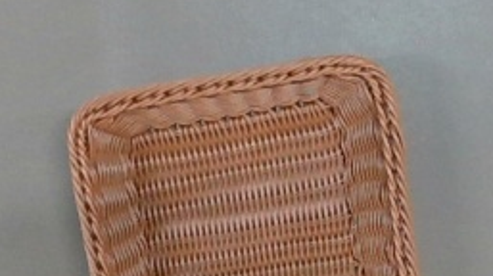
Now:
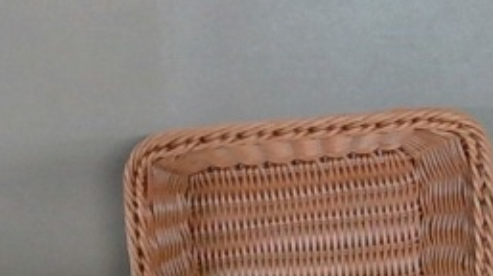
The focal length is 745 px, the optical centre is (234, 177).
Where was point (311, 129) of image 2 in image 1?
[230, 82]
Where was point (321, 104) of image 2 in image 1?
[244, 64]
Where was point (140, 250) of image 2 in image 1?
[88, 204]
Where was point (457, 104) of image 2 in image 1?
[368, 55]
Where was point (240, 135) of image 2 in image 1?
[167, 92]
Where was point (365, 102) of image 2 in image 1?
[282, 58]
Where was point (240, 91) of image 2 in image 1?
[171, 58]
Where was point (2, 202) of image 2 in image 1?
out of view
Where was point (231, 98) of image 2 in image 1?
[163, 66]
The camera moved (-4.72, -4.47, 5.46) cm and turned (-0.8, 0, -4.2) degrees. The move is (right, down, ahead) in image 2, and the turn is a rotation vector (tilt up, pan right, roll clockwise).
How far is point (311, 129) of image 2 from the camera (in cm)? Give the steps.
In image 1: (230, 82)
Lens distortion: small
Corrected for the turn = (230, 82) rotated by (0.8, 0, 4.2) degrees = (237, 71)
Parallax in x = 237 - 311 = -74 px
Pixels from centre = 237 - 234 = 3 px
Depth = (focal length · move right - pixels from centre · move ahead) / parallax = (745 · (-4.72) - 3 · 5.46) / (-74) = (-3516.4 - 16.38) / (-74) = -3532.78 / (-74) = 47.7 cm
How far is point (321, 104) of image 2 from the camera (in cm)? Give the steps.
In image 1: (244, 64)
Lens distortion: small
Corrected for the turn = (244, 64) rotated by (0.8, 0, 4.2) degrees = (253, 54)
Parallax in x = 253 - 321 = -68 px
Pixels from centre = 253 - 234 = 19 px
Depth = (focal length · move right - pixels from centre · move ahead) / parallax = (745 · (-4.72) - 19 · 5.46) / (-68) = (-3516.4 - 103.74) / (-68) = -3620.14 / (-68) = 53.2 cm
